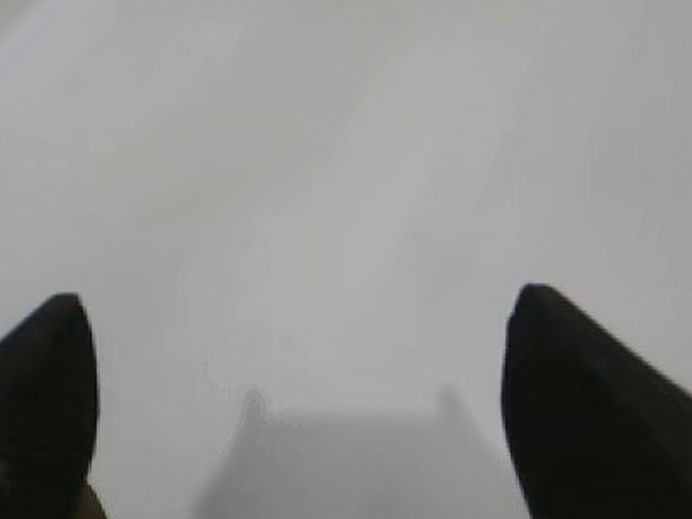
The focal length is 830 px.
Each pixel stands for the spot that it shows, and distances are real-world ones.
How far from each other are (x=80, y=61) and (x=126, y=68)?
0.022 metres

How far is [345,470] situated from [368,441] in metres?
0.012

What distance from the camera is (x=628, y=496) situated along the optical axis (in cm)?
8.6

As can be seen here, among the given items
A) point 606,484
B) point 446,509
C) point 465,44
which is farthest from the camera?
point 465,44

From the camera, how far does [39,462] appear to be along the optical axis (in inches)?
3.86

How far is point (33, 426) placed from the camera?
9.6cm

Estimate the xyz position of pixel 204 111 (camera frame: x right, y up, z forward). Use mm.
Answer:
(-61, 63, 349)

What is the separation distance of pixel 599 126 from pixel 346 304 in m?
0.134

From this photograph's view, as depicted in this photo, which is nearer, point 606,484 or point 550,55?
point 606,484

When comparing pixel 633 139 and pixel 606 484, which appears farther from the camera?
pixel 633 139

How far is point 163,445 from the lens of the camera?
10.97 inches

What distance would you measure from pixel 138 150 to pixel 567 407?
270 mm

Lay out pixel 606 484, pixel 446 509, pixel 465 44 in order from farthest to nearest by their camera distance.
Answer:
pixel 465 44, pixel 446 509, pixel 606 484

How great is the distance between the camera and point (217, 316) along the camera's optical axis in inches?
11.89

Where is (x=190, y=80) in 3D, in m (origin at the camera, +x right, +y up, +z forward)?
(-0.068, 0.079, 0.358)

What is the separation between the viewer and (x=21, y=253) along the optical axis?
12.35 inches

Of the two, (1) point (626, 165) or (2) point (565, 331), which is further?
(1) point (626, 165)

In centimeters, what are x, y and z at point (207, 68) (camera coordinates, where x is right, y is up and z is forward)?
(-6.1, 8.5, 36.2)

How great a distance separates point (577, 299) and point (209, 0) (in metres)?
0.215

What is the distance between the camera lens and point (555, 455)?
0.105 metres

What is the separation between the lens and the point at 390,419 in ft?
0.931

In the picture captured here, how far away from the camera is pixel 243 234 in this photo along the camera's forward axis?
1.046 feet

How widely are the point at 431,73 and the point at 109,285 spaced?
6.47 inches
